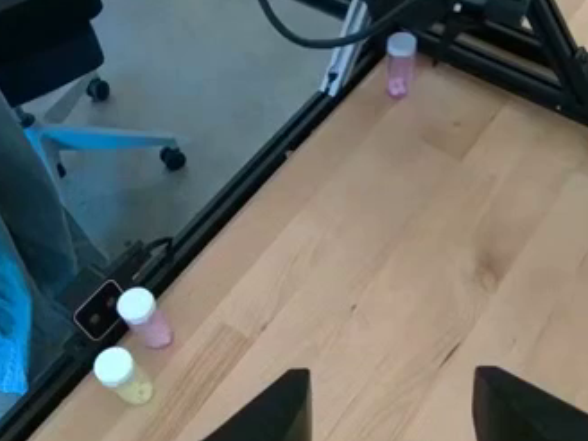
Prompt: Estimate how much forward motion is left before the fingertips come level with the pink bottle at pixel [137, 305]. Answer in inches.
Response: The gripper's remaining advance to be level with the pink bottle at pixel [137, 305] is 11.8in.

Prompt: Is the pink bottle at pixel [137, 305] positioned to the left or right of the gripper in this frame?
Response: Relative to the gripper, the pink bottle at pixel [137, 305] is on the left.

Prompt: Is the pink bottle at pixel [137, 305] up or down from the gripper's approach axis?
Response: For pointing at the pink bottle at pixel [137, 305], the required vertical shift in gripper coordinates is down.

